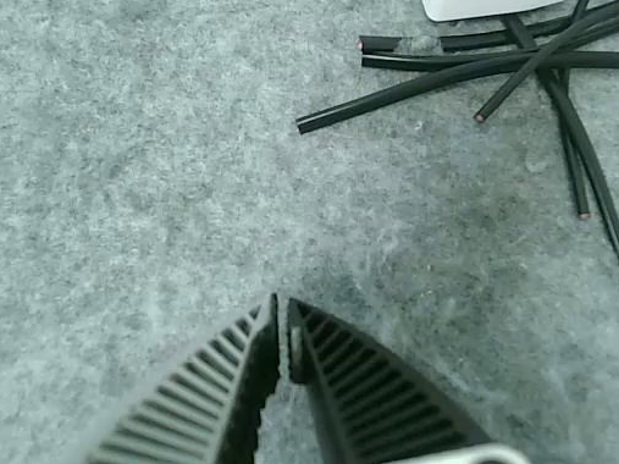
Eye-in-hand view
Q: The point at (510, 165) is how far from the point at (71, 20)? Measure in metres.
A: Around 0.150 metres
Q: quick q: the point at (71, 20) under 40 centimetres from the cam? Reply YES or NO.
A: YES
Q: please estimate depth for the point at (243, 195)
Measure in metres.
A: Around 0.168 metres
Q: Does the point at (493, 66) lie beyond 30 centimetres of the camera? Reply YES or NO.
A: NO
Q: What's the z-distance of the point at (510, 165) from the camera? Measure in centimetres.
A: Around 17.2 centimetres
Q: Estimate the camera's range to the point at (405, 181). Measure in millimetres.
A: Around 170 millimetres
